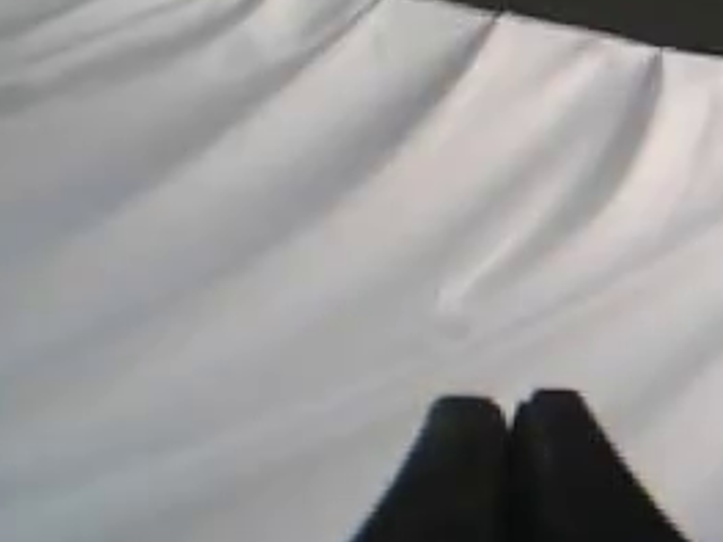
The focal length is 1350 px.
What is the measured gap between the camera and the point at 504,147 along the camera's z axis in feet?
3.149

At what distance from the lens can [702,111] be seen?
39.91 inches

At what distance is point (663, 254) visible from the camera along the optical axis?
0.976m

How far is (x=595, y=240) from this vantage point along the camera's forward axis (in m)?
0.956

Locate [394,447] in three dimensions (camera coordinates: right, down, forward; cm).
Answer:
(2.2, 11.4, 88.7)

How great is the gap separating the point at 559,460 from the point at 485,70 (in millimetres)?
888

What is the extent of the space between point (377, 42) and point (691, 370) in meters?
0.324

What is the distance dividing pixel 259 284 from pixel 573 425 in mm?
786

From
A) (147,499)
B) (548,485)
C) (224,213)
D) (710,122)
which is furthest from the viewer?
(710,122)

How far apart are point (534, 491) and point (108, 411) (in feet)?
2.513

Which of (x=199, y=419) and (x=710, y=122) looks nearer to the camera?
(x=199, y=419)

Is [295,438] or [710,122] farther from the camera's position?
[710,122]

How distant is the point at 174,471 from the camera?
2.755ft

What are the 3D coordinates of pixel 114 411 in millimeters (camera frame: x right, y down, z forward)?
(-148, 83, 844)

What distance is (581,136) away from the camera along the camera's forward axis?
3.233ft

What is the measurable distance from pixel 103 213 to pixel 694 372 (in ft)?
1.386

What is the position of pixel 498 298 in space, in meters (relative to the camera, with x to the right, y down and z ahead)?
(0.095, 0.019, 0.932)

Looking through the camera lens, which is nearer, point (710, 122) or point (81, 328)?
point (81, 328)

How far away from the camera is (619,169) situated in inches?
38.45

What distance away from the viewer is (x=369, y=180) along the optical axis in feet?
3.056

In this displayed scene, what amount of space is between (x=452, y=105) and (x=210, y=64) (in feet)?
0.563

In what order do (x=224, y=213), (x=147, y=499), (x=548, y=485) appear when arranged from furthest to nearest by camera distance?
(x=224, y=213) → (x=147, y=499) → (x=548, y=485)

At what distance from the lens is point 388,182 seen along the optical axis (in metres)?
0.933
